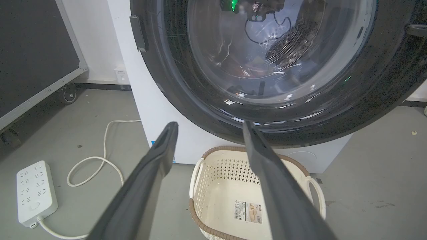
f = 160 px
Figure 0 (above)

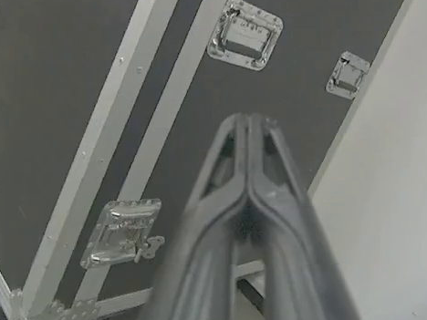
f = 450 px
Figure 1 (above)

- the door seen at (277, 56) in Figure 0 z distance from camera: 36.8 centimeters
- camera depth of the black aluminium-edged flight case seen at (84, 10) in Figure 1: 76.4 centimeters
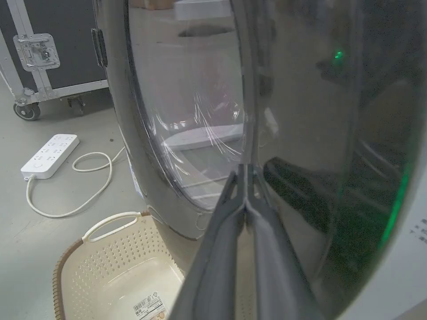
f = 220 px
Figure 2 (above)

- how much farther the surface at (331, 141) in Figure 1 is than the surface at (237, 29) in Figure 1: 39.0 centimeters
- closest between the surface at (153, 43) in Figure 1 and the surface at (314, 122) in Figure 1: The surface at (153, 43) in Figure 1
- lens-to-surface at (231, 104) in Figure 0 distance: 39.4 centimeters
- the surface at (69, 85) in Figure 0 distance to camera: 92.9 centimeters
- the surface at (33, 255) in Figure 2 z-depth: 58.6 centimeters
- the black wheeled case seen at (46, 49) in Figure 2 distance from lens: 88.4 centimeters
